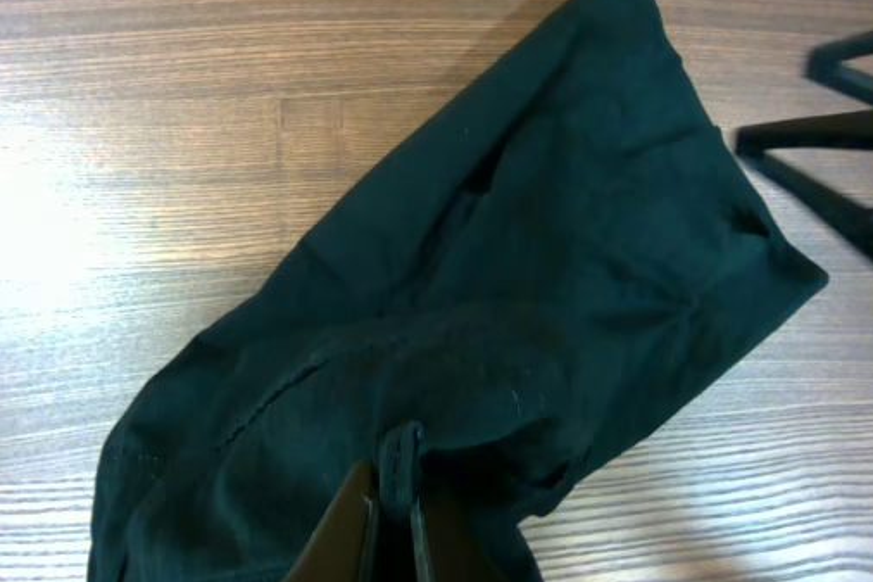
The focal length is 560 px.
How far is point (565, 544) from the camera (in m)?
0.379
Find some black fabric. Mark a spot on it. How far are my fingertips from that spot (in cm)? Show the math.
Where the fingertips would meet: at (395, 486), depth ≈ 9.5 cm
Black fabric: at (551, 268), depth ≈ 36.3 cm
Ahead = object depth - fingertip depth = 36.3 - 9.5 = 26.8 cm
Right of the fingertips ≈ 9.8 cm
Down from the fingertips ≈ -4.6 cm
Straight-line distance = sqrt(ahead^2 + right^2 + down^2) = sqrt(26.8^2 + 9.8^2 + (-4.6)^2) = 28.9 cm
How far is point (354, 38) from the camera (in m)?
0.349
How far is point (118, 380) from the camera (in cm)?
33.0
